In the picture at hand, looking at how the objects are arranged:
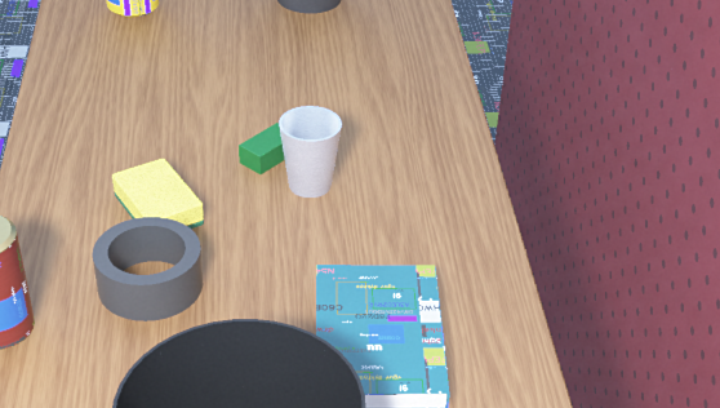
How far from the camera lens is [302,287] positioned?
4.006ft

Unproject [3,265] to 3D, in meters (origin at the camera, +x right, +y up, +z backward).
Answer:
(-0.321, -0.056, -1.080)

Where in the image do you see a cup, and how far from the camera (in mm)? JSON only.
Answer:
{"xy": [310, 155], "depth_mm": 1294}

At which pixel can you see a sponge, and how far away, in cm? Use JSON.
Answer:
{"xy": [158, 194], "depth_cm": 128.7}

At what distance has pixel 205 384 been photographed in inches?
41.21

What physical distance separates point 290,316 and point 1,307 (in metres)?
0.27

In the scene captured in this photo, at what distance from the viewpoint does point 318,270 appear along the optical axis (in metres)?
1.21

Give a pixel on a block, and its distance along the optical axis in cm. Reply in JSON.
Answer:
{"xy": [262, 150], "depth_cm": 136.3}

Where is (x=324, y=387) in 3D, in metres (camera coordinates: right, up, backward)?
(-0.031, -0.160, -1.026)

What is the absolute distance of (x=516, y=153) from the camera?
2.53 metres

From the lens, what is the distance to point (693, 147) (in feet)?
4.93

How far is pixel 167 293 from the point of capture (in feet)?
3.81

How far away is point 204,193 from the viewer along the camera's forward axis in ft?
4.40

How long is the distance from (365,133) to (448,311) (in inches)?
12.81

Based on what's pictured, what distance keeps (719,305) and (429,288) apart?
0.44m

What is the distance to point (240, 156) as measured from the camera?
1379 mm

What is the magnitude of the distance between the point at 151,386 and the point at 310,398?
5.54 inches
